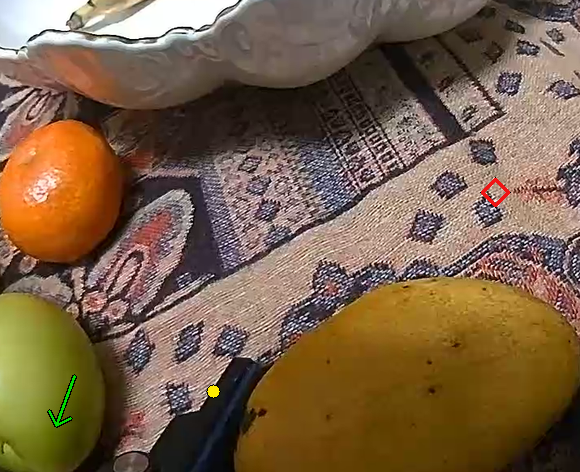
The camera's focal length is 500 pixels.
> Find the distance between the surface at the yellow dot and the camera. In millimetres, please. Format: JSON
{"answer_mm": 102}
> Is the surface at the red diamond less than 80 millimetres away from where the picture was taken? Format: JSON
{"answer": false}
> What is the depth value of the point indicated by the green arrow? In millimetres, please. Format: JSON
{"answer_mm": 102}
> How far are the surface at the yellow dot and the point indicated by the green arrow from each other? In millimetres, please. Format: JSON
{"answer_mm": 41}
